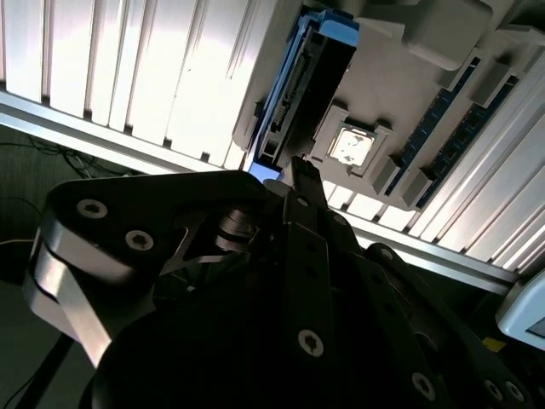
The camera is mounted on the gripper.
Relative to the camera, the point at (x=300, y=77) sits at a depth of 0.155 metres.
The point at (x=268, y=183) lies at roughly 0.136 metres from the camera.
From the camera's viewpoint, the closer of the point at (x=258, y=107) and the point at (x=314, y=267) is the point at (x=314, y=267).
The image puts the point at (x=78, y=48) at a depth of 0.296 metres.
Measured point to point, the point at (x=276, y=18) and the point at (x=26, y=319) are 1.729 metres apart.
